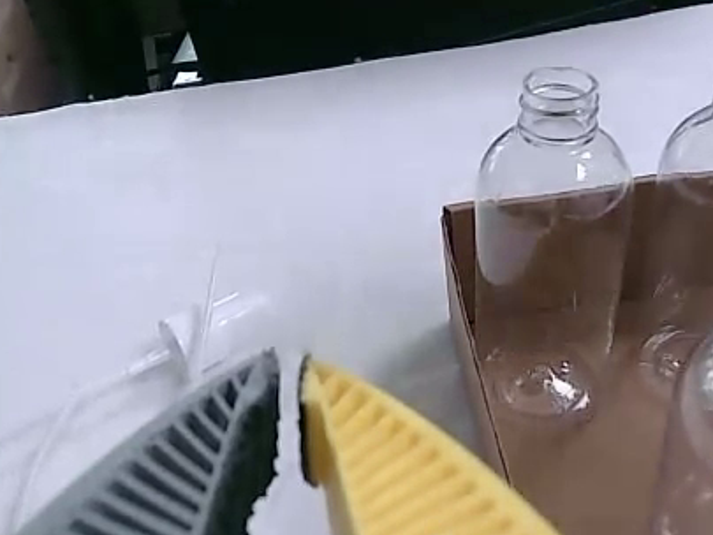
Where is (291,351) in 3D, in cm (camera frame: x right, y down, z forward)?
(-2.5, 3.2, 30.3)

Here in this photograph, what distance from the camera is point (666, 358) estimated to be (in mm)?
277

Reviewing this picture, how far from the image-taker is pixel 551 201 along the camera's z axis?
21.2 centimetres

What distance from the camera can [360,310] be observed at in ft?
1.034

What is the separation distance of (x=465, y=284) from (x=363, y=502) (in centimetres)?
18.9

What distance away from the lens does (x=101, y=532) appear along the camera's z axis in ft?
0.295

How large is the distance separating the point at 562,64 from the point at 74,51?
58.56 inches

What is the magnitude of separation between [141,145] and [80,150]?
34 millimetres

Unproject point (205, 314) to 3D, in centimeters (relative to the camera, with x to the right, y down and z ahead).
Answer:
(-6.1, 1.9, 32.3)

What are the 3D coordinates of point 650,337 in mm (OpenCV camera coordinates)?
(103, 24, 284)

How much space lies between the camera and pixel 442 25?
0.674 meters

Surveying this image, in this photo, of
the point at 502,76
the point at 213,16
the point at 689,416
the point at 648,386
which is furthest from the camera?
the point at 213,16

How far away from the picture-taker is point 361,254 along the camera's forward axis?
34.0 cm

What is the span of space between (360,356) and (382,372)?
1.2 centimetres

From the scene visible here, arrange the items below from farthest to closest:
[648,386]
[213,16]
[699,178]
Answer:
[213,16] → [648,386] → [699,178]

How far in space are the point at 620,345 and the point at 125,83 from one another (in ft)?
6.205

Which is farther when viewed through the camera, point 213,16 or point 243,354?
point 213,16

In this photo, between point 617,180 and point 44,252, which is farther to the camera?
point 44,252

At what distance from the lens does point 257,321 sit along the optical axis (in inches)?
12.49

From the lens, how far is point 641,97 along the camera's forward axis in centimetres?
40.9

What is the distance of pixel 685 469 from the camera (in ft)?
0.569

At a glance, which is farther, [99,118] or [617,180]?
[99,118]

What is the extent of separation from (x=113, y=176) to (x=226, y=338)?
0.468 feet
